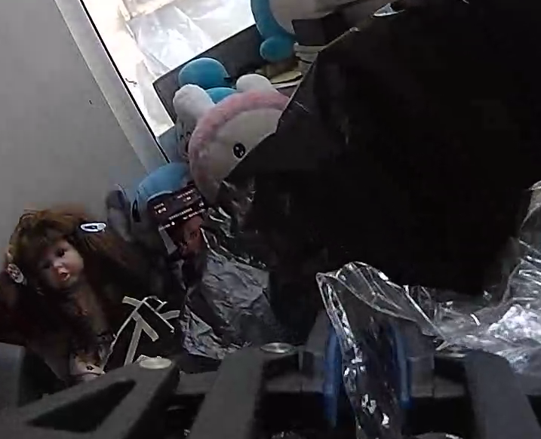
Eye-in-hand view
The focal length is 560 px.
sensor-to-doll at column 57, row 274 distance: 0.707 m.
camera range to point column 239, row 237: 0.255 m.
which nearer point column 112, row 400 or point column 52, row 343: Point column 112, row 400.
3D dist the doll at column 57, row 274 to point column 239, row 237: 0.530 m.
